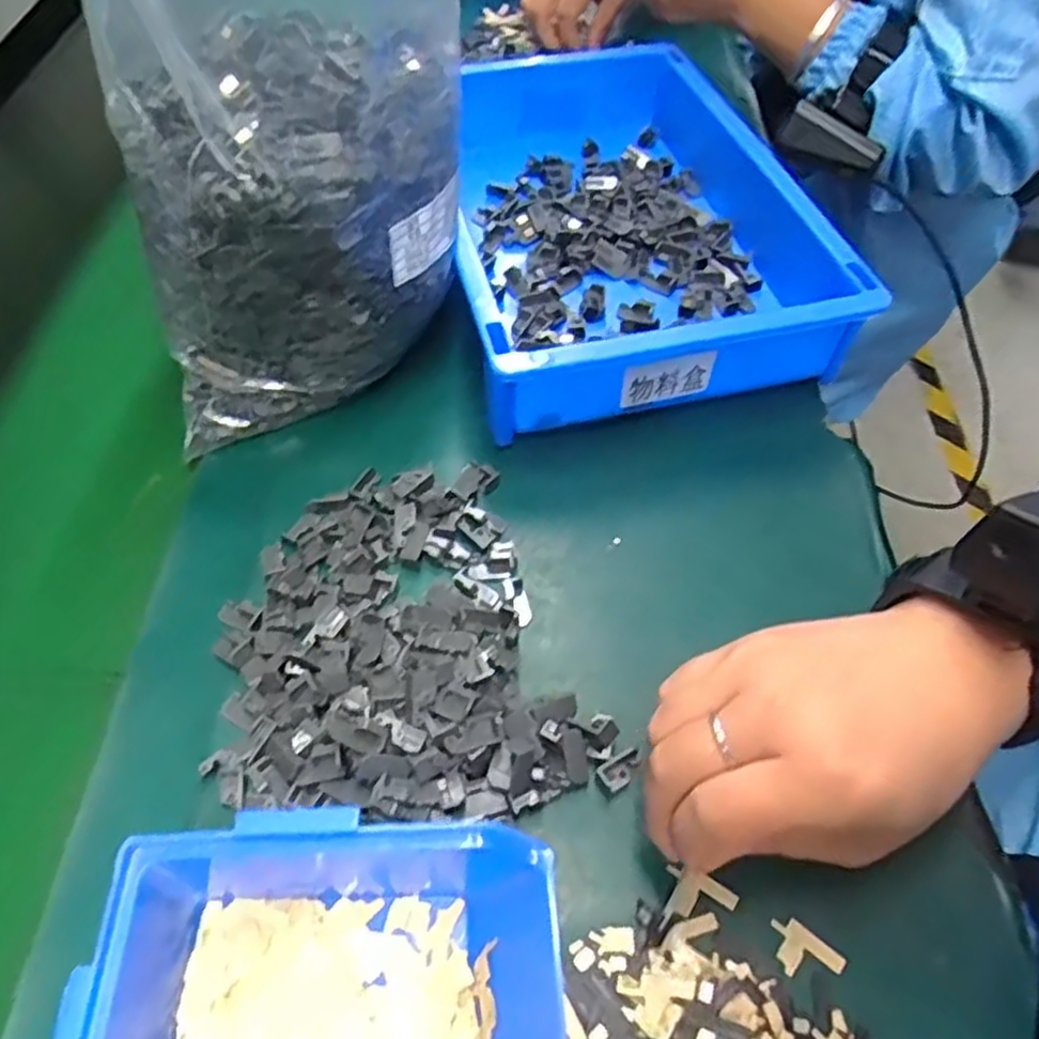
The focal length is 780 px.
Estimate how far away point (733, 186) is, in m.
0.452
